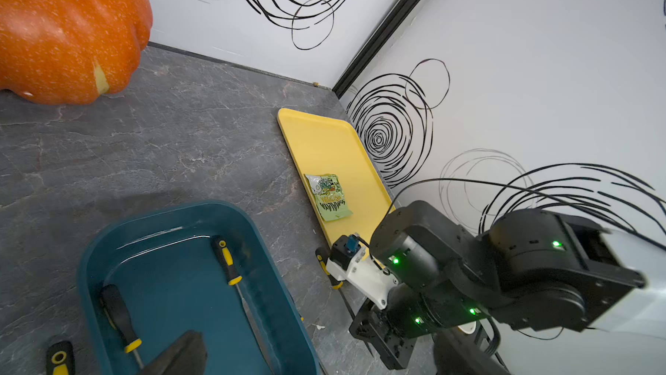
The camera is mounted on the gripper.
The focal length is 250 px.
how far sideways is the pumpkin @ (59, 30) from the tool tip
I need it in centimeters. 24.1 cm left
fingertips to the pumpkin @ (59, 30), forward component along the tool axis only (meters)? Approximately 0.209 m
